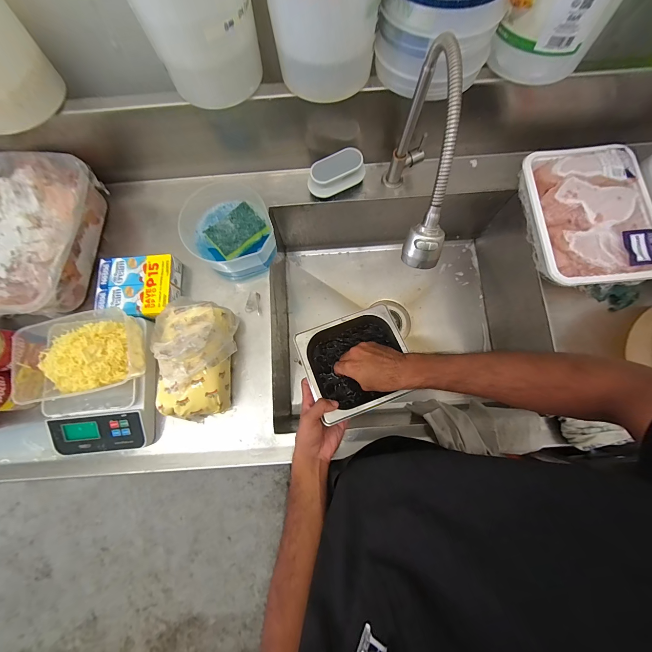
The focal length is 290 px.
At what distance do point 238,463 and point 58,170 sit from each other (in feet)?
1.906

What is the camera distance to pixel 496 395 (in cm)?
36.9

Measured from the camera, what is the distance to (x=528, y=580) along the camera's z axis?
0.644ft

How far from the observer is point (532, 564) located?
20.1 centimetres

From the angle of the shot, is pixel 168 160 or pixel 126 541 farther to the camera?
pixel 126 541

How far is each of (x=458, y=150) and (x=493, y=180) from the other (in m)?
0.093

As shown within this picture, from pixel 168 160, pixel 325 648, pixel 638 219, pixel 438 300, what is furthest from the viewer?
pixel 438 300

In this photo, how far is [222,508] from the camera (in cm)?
123.8

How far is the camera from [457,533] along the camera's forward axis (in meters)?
0.252

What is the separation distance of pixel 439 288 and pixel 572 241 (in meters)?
0.290

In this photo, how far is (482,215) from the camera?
68.5 centimetres

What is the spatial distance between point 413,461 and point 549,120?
2.175 ft

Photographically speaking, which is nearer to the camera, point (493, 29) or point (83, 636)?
point (493, 29)

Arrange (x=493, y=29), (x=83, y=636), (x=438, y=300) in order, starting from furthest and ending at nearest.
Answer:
(x=83, y=636), (x=438, y=300), (x=493, y=29)

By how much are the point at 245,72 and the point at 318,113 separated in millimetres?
162

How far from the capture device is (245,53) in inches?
15.81

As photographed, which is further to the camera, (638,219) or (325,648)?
(638,219)

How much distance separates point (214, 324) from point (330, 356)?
0.202 metres

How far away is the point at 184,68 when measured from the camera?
1.303ft

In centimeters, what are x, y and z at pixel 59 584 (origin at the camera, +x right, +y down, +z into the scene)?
(-105.7, 102.6, 116.0)

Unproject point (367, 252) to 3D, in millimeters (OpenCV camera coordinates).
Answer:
(108, -194, 769)

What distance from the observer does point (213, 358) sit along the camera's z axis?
0.455m

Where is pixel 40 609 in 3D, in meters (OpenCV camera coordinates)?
(-1.103, 1.096, 1.132)
